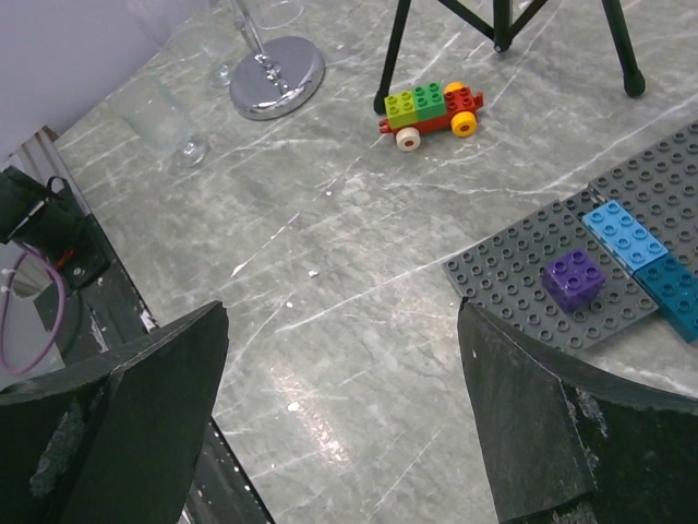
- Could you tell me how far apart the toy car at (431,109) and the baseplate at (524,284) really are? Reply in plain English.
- The actual distance between the toy car at (431,109) and the baseplate at (524,284) is close to 21.6 cm.
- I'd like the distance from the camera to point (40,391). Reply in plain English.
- Point (40,391) sits 7.2 cm from the camera.
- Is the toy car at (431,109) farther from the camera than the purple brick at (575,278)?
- Yes.
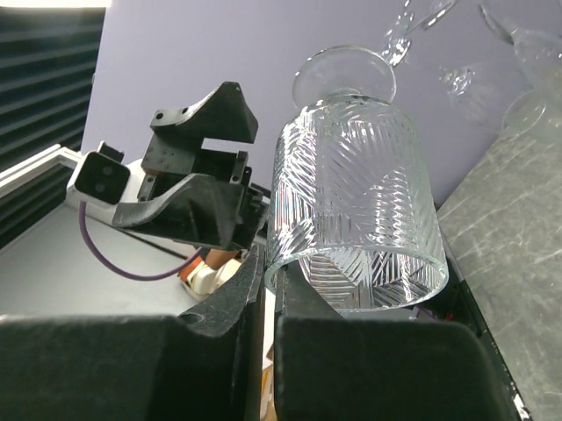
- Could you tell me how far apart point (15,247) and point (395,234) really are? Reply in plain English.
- The actual distance between point (15,247) and point (395,234) is close to 377.3 cm.
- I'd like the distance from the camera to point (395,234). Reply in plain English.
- Point (395,234) sits 10.9 cm from the camera.
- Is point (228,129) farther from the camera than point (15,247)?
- No.
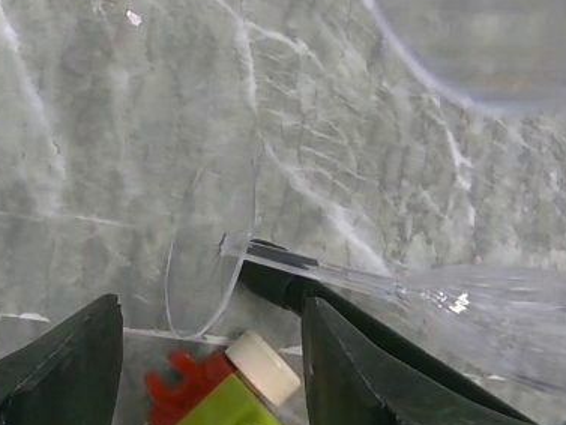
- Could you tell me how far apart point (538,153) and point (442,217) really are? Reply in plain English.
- The actual distance between point (538,153) and point (442,217) is close to 5.3 cm.
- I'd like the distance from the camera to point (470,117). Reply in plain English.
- Point (470,117) sits 24.3 cm from the camera.
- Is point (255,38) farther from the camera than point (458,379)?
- Yes.
